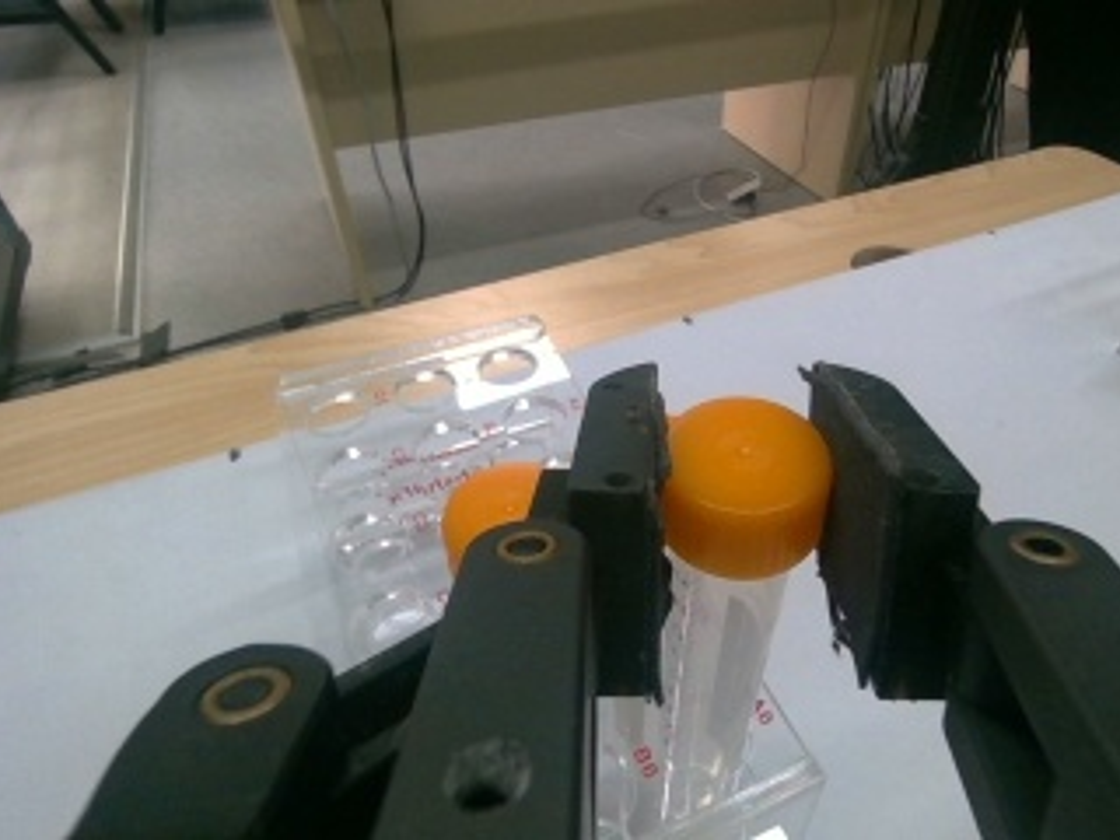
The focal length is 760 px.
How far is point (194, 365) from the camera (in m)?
0.359
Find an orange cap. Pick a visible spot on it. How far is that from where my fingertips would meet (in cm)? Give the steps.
Where the fingertips would meet: at (724, 433), depth ~ 11.2 cm
Orange cap: at (491, 498), depth ~ 11.4 cm
Ahead = object depth - fingertip depth = 11.4 - 11.2 = 0.2 cm
Right of the fingertips ~ -3.5 cm
Down from the fingertips ~ 1.0 cm
Total distance = sqrt(ahead**2 + right**2 + down**2) = sqrt(0.2**2 + (-3.5)**2 + 1.0**2) = 3.6 cm
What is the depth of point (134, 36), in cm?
285.9
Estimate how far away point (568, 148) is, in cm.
214.8
